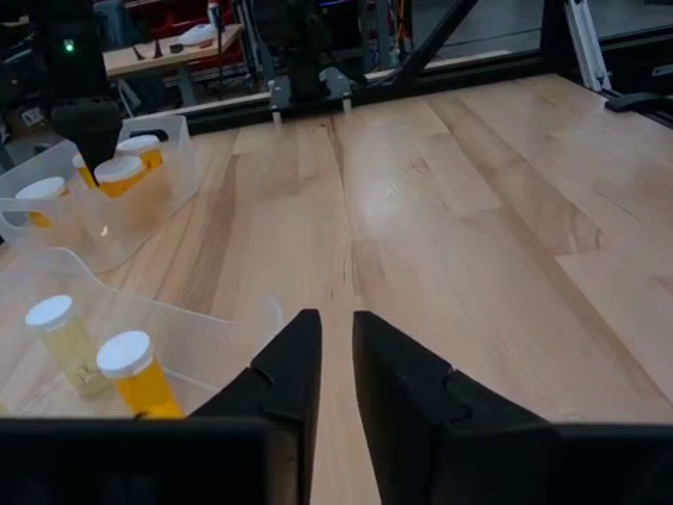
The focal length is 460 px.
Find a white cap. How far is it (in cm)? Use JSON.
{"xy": [125, 352], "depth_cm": 22.0}
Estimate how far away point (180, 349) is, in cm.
31.1
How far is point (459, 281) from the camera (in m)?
0.322
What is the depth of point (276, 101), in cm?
69.9
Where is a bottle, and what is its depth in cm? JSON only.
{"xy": [53, 321], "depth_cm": 25.7}
